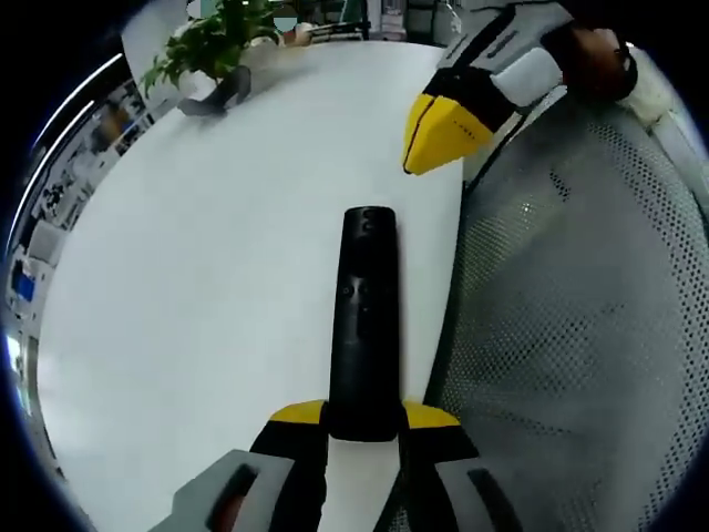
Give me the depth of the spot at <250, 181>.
about 20.7 centimeters
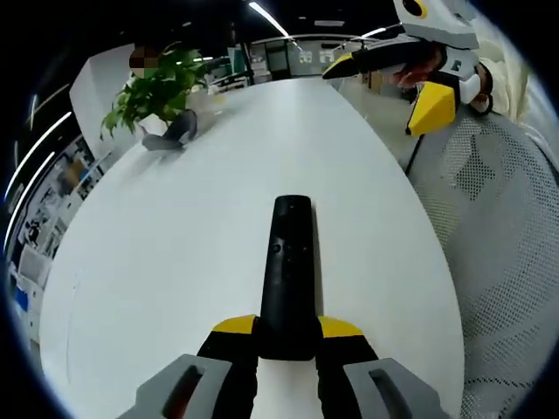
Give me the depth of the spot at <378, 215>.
about 17.6 centimeters
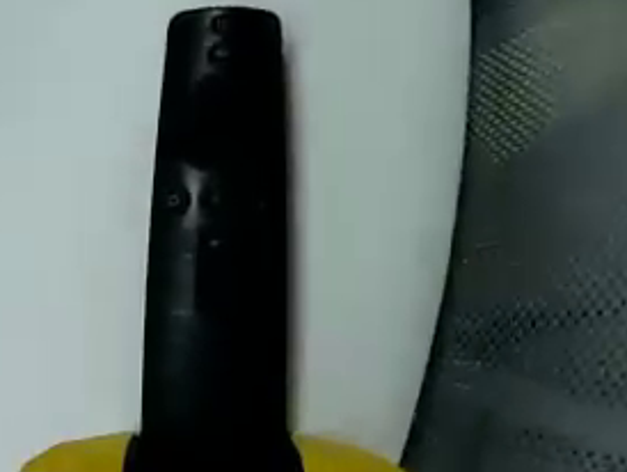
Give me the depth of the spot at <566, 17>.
about 15.7 centimeters
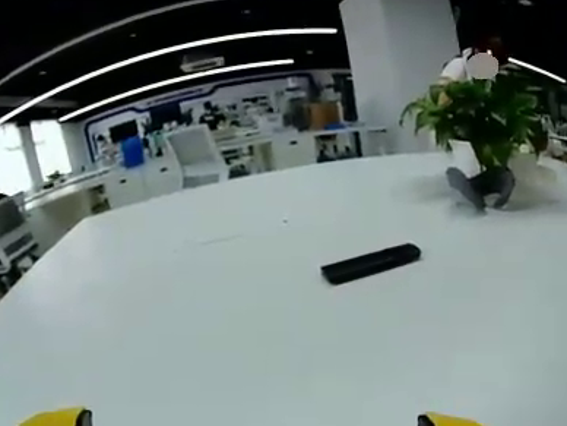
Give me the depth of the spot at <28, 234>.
about 189.5 centimeters
